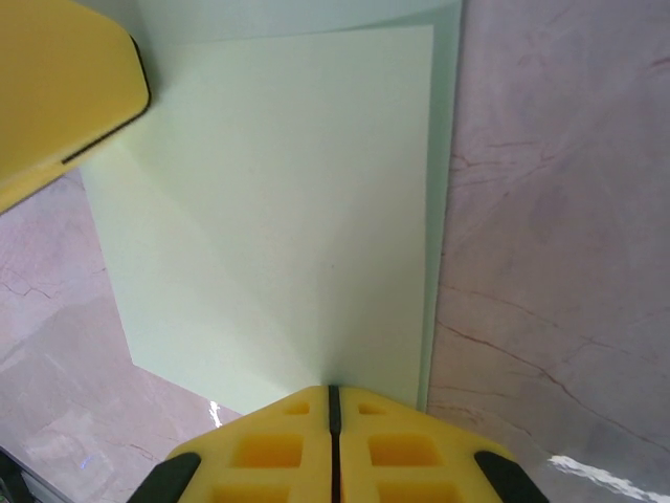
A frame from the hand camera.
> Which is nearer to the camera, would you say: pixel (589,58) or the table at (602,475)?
pixel (589,58)
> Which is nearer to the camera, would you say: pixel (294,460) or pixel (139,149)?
pixel (294,460)
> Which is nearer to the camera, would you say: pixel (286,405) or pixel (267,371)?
pixel (286,405)
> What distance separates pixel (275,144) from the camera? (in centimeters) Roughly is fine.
approx. 7 cm
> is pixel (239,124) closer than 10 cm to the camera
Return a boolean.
true
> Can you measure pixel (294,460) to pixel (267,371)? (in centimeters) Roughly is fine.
approx. 3 cm
